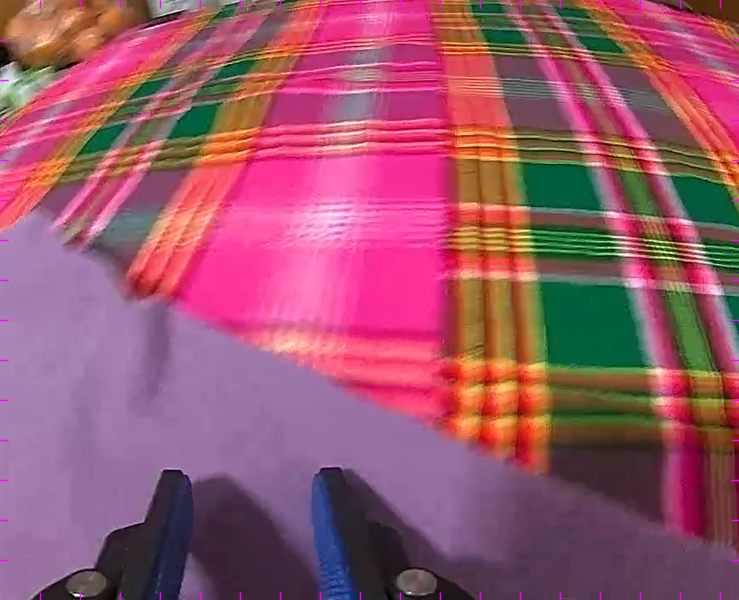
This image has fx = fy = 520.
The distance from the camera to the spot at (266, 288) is 17.6 cm.
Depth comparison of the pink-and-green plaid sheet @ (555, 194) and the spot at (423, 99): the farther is the spot at (423, 99).
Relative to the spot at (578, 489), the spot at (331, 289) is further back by 5.5 cm.
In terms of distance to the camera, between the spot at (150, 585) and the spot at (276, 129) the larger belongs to the spot at (276, 129).
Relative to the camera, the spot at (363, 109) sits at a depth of 26.0 cm.
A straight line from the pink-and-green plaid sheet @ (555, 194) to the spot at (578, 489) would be 12.0 cm long.
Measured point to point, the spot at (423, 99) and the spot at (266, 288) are 14.9 cm apart.
